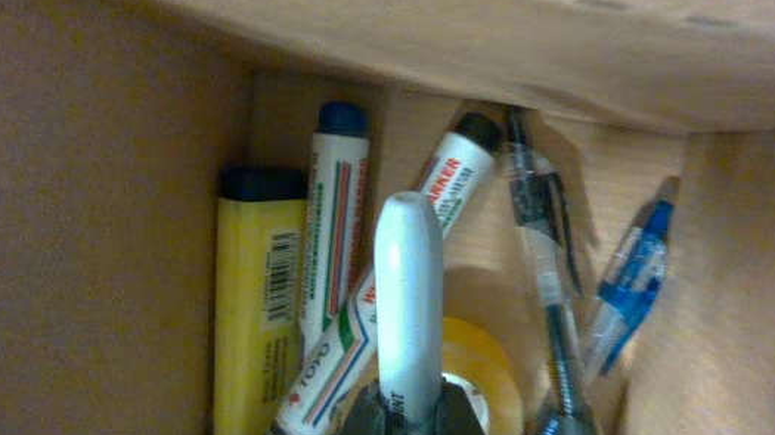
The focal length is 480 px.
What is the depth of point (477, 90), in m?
0.116
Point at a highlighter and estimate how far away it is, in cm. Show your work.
Pixel: (263, 192)
Opposite edges: (214, 331), (296, 335)
Size in the image = sqrt((296 - 214)**2 + (335 - 331)**2) = 82 px
Physical size ~ 2.3 cm
Depth = focal length * physical size / size in the image = 480 * 2.3 / 82 = 13.5 cm
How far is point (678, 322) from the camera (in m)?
0.138
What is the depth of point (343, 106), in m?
0.132
